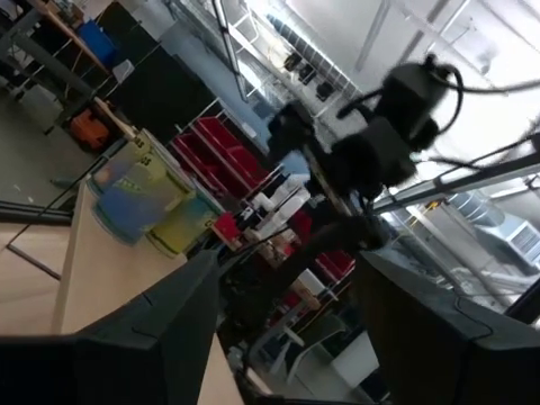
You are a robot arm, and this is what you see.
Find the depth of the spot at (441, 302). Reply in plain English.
The spot at (441, 302) has a depth from the camera of 7.3 centimetres.

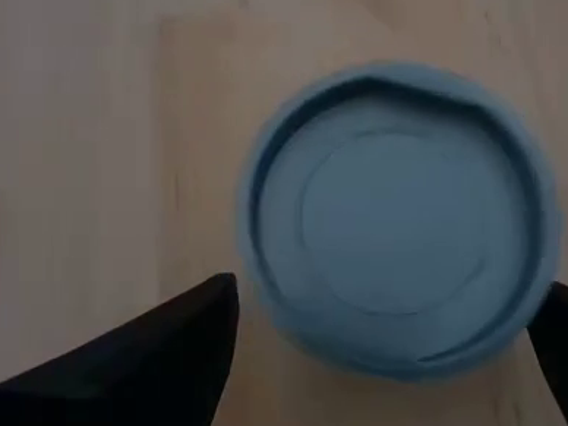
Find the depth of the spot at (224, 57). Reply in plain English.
The spot at (224, 57) has a depth from the camera of 13.8 centimetres.

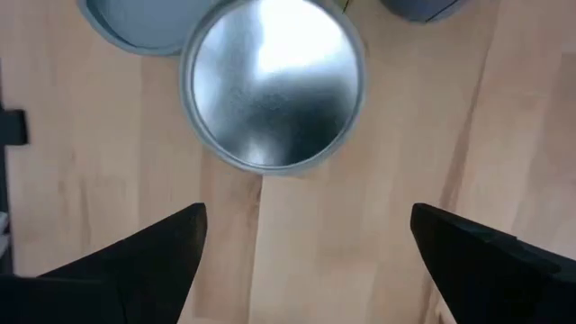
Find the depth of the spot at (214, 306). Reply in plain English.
The spot at (214, 306) has a depth from the camera of 23.9 centimetres.

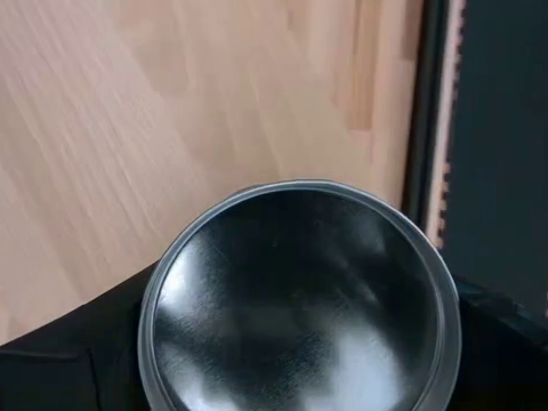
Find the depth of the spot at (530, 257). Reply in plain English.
The spot at (530, 257) has a depth from the camera of 128.7 centimetres.

